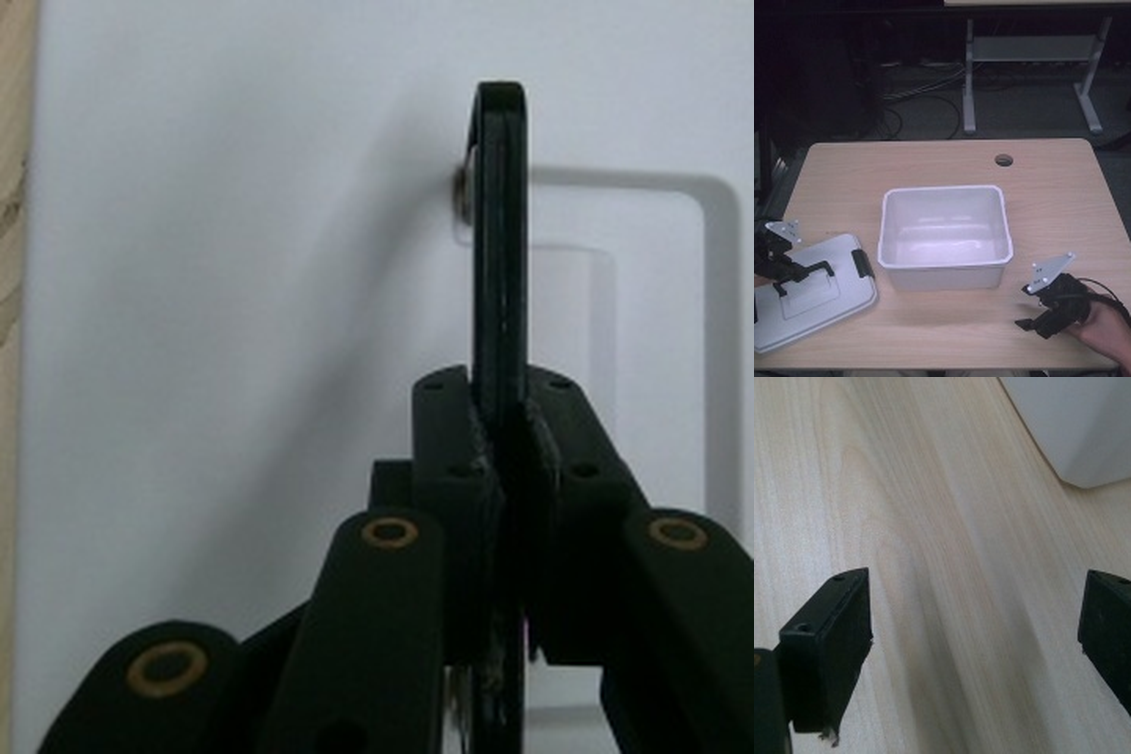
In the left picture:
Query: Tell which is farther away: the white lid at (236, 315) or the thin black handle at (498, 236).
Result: white lid
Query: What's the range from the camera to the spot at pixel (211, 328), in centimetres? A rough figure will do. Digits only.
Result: 14
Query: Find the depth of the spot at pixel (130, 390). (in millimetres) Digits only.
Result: 141
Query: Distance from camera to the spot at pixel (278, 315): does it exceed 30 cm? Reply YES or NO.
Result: NO
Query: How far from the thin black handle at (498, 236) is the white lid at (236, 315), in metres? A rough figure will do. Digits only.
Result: 0.07
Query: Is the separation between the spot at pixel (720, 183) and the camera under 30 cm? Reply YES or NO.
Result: YES
